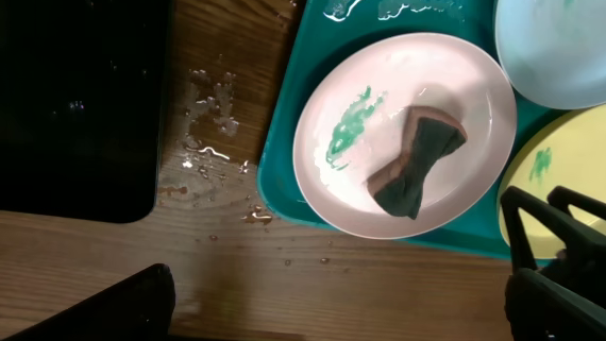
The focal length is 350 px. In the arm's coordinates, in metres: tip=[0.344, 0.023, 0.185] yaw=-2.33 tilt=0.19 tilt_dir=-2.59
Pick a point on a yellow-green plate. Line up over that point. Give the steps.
Yellow-green plate: at (603, 151)
Spot straight below the gripper: (295, 86)
Gap right in the image ≈ 0.302 m
Gap up in the image ≈ -0.080 m
Image right, in the arm's axes = (cos(yaw), sin(yaw)) = (cos(-2.33), sin(-2.33)) = (-0.688, -0.725)
Image up, in the arm's axes = (-sin(yaw), cos(yaw)) = (0.725, -0.688)
Move = gap right × image right + gap up × image up = 0.302 × (-0.688, -0.725) + (-0.080) × (0.725, -0.688) = (-0.266, -0.164) m
New position = tip + move = (0.344, 0.023) + (-0.266, -0.164) = (0.078, -0.141) m
Distance to move = √((-0.266)² + (-0.164)²) = 0.312 m
Lined up to begin with (within 0.02 m)? 0.312 ≥ 0.02, so no
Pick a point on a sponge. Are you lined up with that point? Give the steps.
Sponge: at (433, 137)
Spot straight below the gripper: (295, 86)
Gap right in the image ≈ 0.104 m
Gap up in the image ≈ -0.038 m
Image right, in the arm's axes = (cos(yaw), sin(yaw)) = (cos(-2.33), sin(-2.33)) = (-0.688, -0.725)
Image up, in the arm's axes = (-sin(yaw), cos(yaw)) = (0.725, -0.688)
Move = gap right × image right + gap up × image up = 0.104 × (-0.688, -0.725) + (-0.038) × (0.725, -0.688) = (-0.099, -0.049) m
New position = tip + move = (0.344, 0.023) + (-0.099, -0.049) = (0.245, -0.026) m
Distance to move = √((-0.099)² + (-0.049)²) = 0.110 m
Lined up (within 0.02 m)? 0.110 ≥ 0.02, so no
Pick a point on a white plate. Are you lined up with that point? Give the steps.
White plate: at (426, 69)
Spot straight below the gripper: (295, 86)
Gap right in the image ≈ 0.102 m
Gap up in the image ≈ 0.009 m
Image right, in the arm's axes = (cos(yaw), sin(yaw)) = (cos(-2.33), sin(-2.33)) = (-0.688, -0.725)
Image up, in the arm's axes = (-sin(yaw), cos(yaw)) = (0.725, -0.688)
Move = gap right × image right + gap up × image up = 0.102 × (-0.688, -0.725) + 0.009 × (0.725, -0.688) = (-0.064, -0.080) m
New position = tip + move = (0.344, 0.023) + (-0.064, -0.080) = (0.280, -0.057) m
Distance to move = √((-0.064)² + (-0.080)²) = 0.102 m
Lined up (within 0.02 m)? 0.102 ≥ 0.02, so no
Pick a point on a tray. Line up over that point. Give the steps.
Tray: at (450, 6)
Spot straight below the gripper: (295, 86)
Gap right in the image ≈ 0.115 m
Gap up in the image ≈ 0.054 m
Image right, in the arm's axes = (cos(yaw), sin(yaw)) = (cos(-2.33), sin(-2.33)) = (-0.688, -0.725)
Image up, in the arm's axes = (-sin(yaw), cos(yaw)) = (0.725, -0.688)
Move = gap right × image right + gap up × image up = 0.115 × (-0.688, -0.725) + 0.054 × (0.725, -0.688) = (-0.040, -0.121) m
New position = tip + move = (0.344, 0.023) + (-0.040, -0.121) = (0.304, -0.098) m
Distance to move = √((-0.040)² + (-0.121)²) = 0.127 m
Lined up to begin with (within 0.02 m)? 0.127 ≥ 0.02, so no
